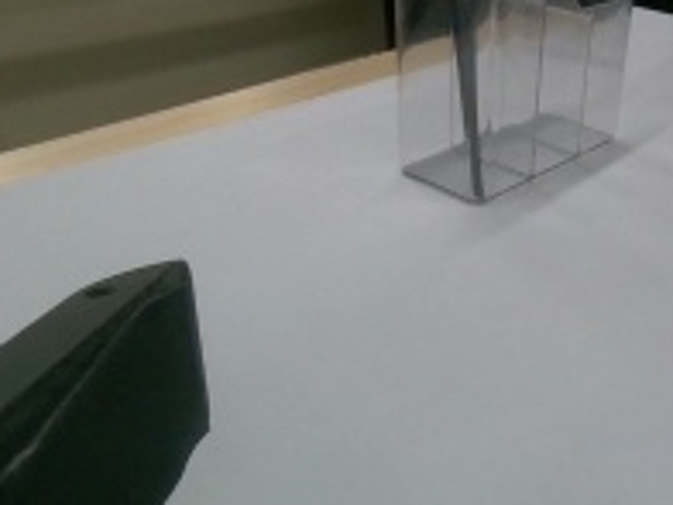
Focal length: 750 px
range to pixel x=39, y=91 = 1542 millimetres
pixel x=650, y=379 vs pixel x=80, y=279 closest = pixel x=650, y=379
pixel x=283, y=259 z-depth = 332 millimetres
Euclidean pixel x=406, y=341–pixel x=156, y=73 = 1518 millimetres
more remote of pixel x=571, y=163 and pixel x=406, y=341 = pixel x=571, y=163
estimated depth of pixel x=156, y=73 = 1683 millimetres
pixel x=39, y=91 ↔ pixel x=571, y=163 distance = 1353 millimetres
